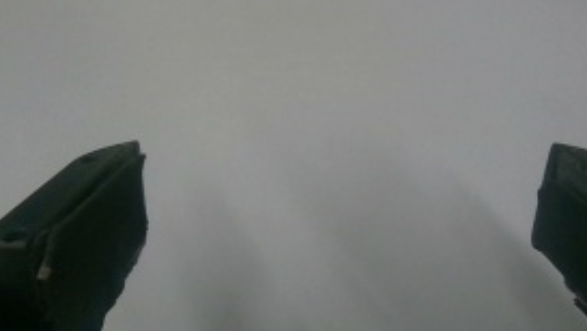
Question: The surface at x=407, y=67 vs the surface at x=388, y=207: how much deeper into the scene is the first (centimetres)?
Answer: 4.1 cm.

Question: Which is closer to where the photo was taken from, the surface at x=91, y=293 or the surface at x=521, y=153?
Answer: The surface at x=91, y=293.

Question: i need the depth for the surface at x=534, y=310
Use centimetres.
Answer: 14.2 cm.

